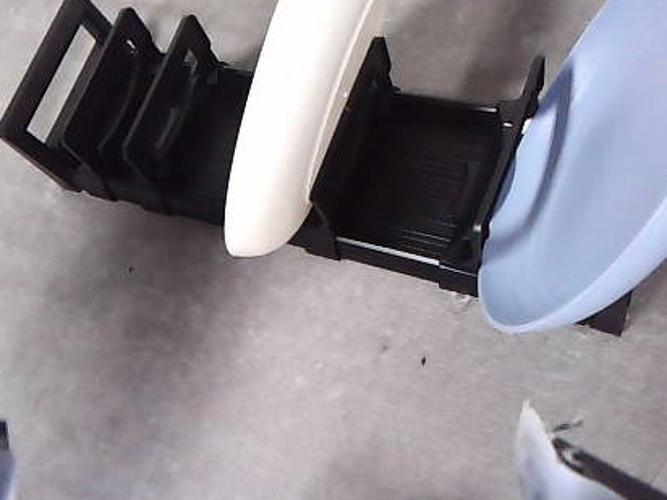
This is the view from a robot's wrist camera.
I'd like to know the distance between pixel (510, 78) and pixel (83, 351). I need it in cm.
approx. 33.5cm
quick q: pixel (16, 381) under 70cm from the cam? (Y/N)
Y
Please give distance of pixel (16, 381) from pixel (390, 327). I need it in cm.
approx. 26.5cm
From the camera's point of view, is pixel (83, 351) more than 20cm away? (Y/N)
Y
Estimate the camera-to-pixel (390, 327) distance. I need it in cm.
approx. 43.7cm
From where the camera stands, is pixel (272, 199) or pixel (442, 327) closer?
pixel (272, 199)
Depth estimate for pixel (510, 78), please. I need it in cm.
approx. 48.5cm
